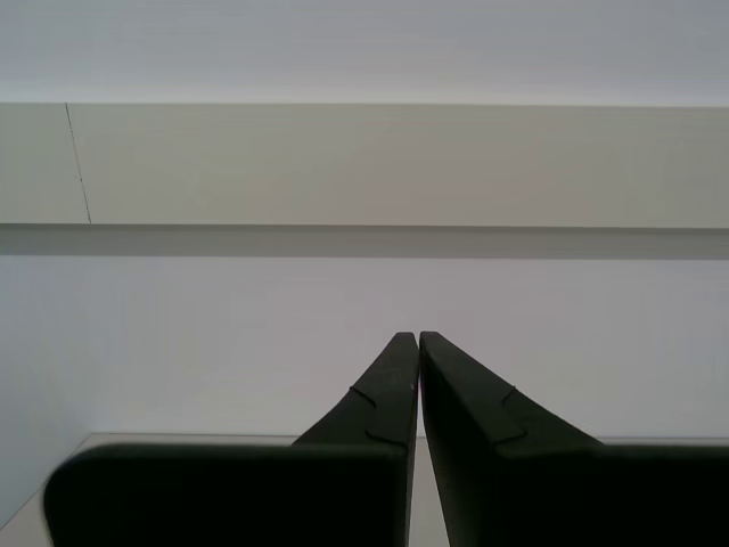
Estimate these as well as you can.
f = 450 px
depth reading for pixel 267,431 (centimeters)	48.9
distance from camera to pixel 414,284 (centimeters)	46.5
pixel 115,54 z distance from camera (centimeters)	37.8
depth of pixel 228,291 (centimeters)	46.7
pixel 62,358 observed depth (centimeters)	50.1
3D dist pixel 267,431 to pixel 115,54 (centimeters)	38.9
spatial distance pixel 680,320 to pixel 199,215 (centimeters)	49.5
